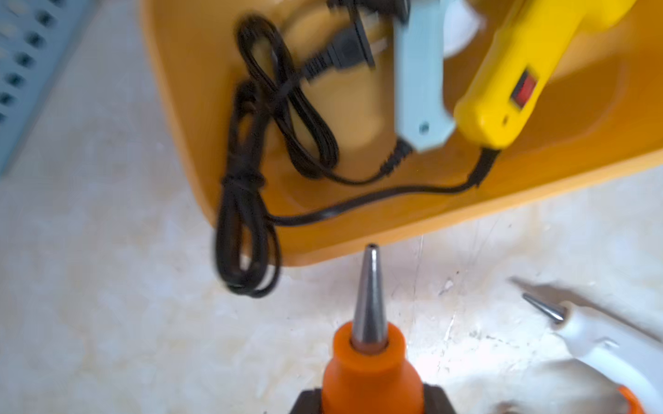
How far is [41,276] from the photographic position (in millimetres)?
278

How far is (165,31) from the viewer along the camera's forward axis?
0.162 m

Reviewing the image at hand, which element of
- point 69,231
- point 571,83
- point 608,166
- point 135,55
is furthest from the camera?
point 69,231

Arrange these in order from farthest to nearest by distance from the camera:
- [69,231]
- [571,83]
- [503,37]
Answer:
[69,231], [571,83], [503,37]

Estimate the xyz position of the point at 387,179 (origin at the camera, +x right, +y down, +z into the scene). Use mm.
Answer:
(36, -16, 194)

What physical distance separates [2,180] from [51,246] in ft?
0.202

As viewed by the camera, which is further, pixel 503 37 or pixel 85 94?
pixel 85 94

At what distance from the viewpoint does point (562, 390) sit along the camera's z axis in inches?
6.95

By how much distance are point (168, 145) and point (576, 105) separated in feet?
0.858

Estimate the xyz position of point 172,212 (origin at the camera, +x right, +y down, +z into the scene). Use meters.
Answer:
(-0.113, 0.004, 0.241)

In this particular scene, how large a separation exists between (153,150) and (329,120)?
0.132m

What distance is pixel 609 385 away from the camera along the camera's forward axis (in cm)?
16.9

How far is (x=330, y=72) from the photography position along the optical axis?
19.8 centimetres

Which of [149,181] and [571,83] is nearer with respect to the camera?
[571,83]

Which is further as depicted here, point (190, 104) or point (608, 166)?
point (190, 104)

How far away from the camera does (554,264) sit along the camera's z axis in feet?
0.569

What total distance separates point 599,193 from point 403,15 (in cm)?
14.4

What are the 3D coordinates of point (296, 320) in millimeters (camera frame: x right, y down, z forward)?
(-24, 76, 222)

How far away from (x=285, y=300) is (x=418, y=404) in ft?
0.518

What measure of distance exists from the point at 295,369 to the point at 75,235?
0.644 ft

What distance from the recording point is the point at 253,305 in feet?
0.754

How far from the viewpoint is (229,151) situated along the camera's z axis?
16.6 cm

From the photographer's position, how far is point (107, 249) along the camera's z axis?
0.848 feet
